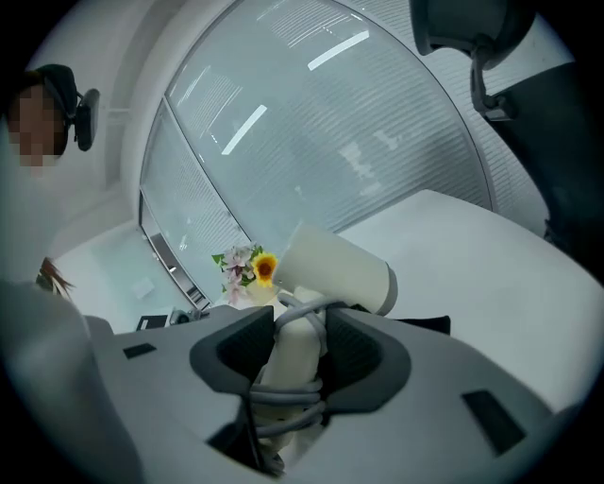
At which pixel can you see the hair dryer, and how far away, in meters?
[332,267], 0.110 meters

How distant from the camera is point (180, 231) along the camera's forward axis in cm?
100.2

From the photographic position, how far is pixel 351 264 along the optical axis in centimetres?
11.0

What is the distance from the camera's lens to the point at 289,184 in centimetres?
57.4

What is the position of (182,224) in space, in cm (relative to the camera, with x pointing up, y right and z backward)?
(10.4, -96.9, -95.3)

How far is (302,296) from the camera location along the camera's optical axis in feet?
0.350

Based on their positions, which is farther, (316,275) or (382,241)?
(382,241)

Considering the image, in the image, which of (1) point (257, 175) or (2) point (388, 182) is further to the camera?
(1) point (257, 175)

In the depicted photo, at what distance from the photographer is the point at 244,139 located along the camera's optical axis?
54.4cm

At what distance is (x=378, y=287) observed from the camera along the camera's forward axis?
104mm

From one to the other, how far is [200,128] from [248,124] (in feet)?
1.181

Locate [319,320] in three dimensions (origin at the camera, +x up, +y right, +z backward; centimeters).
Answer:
(-6.3, 1.3, -9.8)

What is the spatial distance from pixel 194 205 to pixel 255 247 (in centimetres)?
71.9

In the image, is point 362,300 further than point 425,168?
No

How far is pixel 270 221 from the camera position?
67.6cm

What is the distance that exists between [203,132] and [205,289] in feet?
4.519

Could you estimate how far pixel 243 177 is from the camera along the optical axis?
0.624 meters

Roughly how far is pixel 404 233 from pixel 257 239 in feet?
2.175
